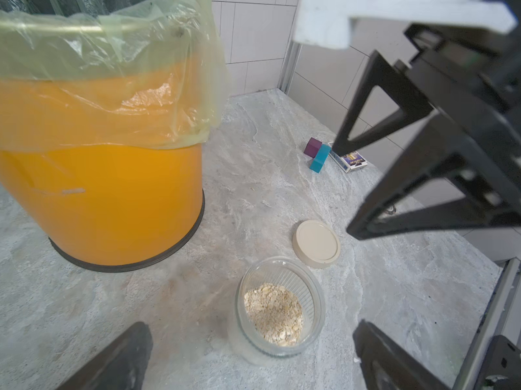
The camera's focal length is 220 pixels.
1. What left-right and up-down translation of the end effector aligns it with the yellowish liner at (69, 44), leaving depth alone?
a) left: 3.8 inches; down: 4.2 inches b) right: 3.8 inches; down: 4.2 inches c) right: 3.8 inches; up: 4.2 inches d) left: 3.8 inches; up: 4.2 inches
d
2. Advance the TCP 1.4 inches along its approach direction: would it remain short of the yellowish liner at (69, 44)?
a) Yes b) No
a
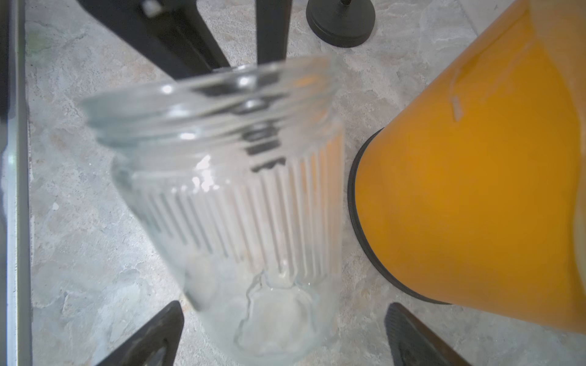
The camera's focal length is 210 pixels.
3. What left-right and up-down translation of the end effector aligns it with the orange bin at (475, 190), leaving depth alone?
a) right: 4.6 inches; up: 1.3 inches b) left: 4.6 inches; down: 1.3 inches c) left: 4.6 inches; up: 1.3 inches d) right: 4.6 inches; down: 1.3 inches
a
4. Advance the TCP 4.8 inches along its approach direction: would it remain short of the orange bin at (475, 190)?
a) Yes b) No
b
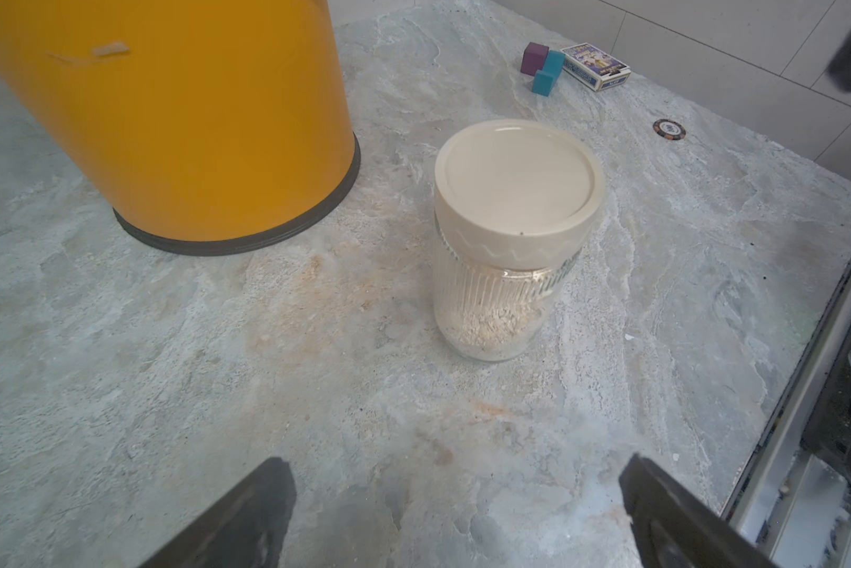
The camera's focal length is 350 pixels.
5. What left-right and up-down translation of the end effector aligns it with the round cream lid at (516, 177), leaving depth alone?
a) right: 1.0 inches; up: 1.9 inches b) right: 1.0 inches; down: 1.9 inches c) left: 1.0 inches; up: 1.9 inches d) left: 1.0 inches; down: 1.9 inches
a
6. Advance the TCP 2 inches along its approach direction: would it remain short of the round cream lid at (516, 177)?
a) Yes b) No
a
